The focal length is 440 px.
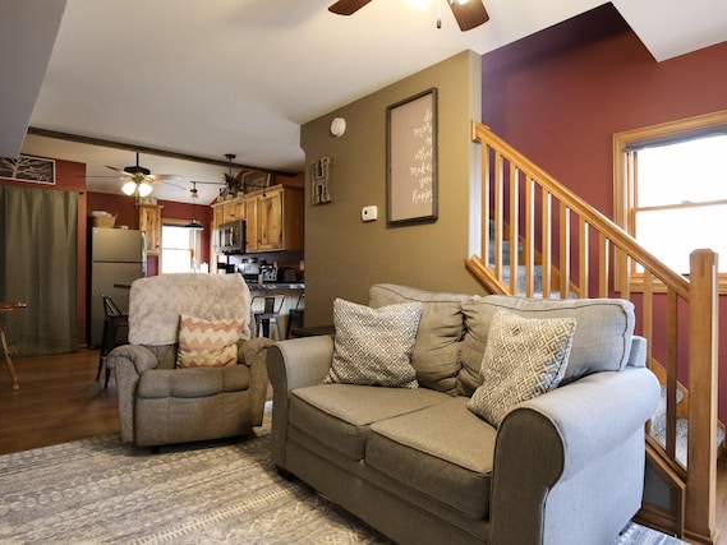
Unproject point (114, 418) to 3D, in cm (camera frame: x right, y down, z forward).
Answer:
(-179, 105, 324)

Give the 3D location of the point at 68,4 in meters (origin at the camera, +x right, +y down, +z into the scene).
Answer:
(-1.62, -1.47, 2.48)

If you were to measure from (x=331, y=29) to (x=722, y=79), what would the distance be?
2435mm

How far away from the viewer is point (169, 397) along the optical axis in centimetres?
257

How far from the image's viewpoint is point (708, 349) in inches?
68.9

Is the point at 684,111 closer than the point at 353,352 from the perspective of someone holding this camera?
No

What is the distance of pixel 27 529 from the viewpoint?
186 cm

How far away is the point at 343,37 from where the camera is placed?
2768 mm

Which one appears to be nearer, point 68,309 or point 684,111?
point 684,111

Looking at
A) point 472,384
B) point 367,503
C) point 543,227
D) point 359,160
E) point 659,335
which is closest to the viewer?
point 367,503

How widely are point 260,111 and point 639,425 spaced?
12.3 feet

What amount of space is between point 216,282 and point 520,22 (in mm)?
2597

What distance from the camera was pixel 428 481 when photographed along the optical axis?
4.87 ft

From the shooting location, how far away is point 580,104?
10.9 ft

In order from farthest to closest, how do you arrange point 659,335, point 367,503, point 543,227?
1. point 659,335
2. point 543,227
3. point 367,503

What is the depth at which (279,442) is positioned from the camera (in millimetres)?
2275

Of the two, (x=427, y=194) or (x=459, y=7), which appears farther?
(x=427, y=194)

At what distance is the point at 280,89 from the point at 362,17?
122cm

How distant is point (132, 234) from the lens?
653cm

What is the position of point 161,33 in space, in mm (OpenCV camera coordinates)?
(-1244, -1476, 2769)

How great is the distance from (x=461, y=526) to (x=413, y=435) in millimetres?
330

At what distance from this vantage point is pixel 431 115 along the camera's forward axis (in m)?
3.08

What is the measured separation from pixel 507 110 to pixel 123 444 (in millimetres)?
3834
